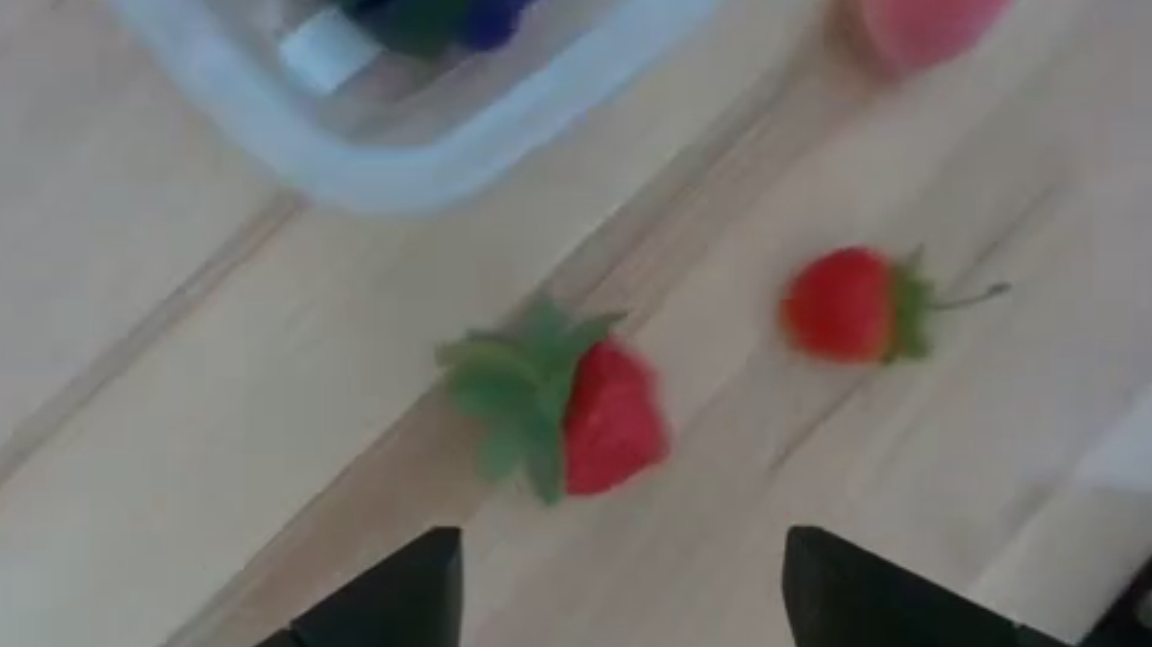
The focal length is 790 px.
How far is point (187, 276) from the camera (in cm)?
14.7
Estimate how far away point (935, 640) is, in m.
0.071
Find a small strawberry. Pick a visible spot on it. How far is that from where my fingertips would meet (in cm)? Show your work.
Where the fingertips would meet: pixel (632, 569), depth ≈ 11.0 cm
Small strawberry: pixel (856, 305), depth ≈ 17.1 cm
Ahead = object depth - fingertip depth = 17.1 - 11.0 = 6.1 cm
Right of the fingertips ≈ 5.5 cm
Down from the fingertips ≈ -4.7 cm
Total distance = sqrt(ahead^2 + right^2 + down^2) = sqrt(6.1^2 + 5.5^2 + (-4.7)^2) = 9.5 cm
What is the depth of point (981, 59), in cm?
19.2
